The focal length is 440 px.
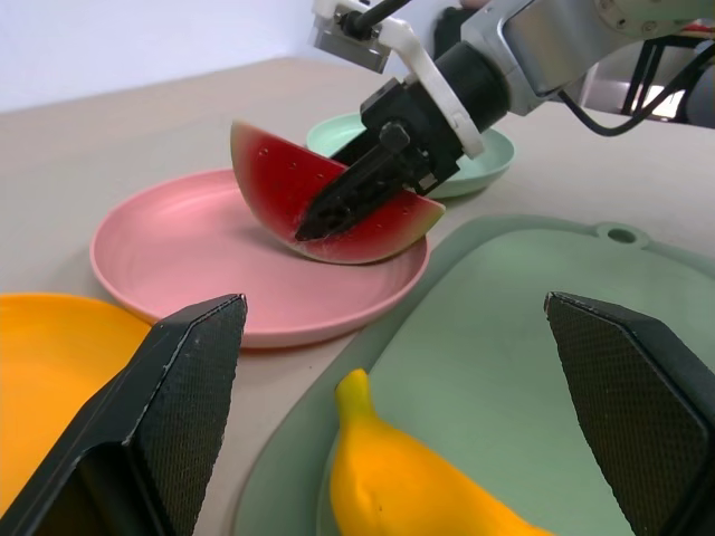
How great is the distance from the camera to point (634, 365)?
0.231 ft

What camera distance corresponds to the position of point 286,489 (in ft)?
0.501

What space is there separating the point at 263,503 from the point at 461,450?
0.076 m

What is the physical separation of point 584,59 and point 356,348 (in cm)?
18.6

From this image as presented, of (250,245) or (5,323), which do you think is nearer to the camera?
(5,323)

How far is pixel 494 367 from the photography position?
205 mm

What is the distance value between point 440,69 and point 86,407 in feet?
0.768

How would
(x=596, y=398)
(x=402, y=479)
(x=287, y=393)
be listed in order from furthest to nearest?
1. (x=287, y=393)
2. (x=402, y=479)
3. (x=596, y=398)

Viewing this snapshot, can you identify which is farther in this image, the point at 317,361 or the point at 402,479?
the point at 317,361

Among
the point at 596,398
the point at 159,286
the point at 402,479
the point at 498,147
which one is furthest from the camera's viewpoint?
the point at 498,147

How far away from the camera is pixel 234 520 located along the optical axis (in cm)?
14.6

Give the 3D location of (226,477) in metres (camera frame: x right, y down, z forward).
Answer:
(-0.048, 0.076, 0.159)

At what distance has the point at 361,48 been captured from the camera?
8.67 inches

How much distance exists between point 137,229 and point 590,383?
0.276 metres

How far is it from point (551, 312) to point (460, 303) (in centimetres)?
14.0

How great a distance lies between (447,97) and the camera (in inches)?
8.69

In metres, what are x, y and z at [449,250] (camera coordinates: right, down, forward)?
(0.059, -0.013, 0.286)

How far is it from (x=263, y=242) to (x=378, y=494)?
203 millimetres

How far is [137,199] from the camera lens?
28.8 centimetres

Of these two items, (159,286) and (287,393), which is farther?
(159,286)

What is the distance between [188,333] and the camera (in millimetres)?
73

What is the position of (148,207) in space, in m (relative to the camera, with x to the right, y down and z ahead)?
(-0.141, -0.042, 0.295)

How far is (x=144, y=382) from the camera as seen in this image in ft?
0.206
